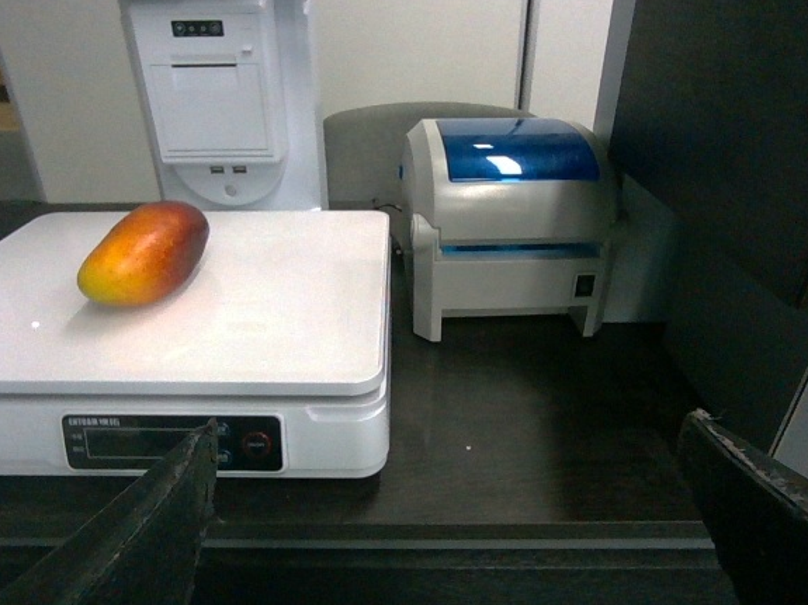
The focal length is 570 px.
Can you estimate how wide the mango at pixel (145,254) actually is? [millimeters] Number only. 59
